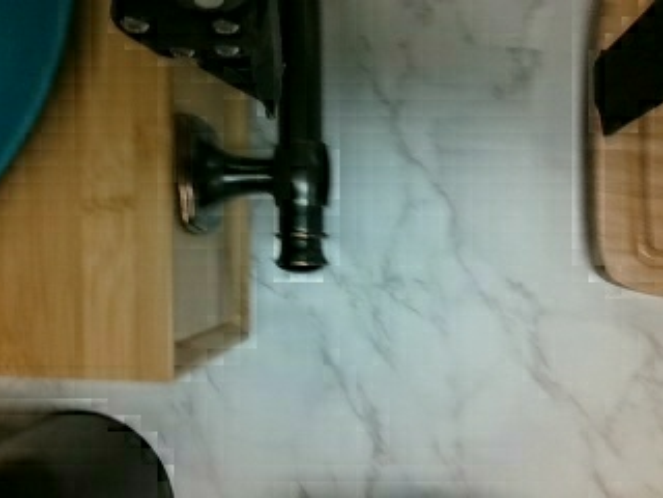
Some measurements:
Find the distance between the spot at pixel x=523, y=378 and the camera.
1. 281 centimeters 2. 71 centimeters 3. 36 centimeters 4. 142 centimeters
3.

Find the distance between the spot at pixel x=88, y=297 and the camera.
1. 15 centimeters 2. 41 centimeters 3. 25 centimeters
3.

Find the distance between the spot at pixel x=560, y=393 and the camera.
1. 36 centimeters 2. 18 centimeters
1.

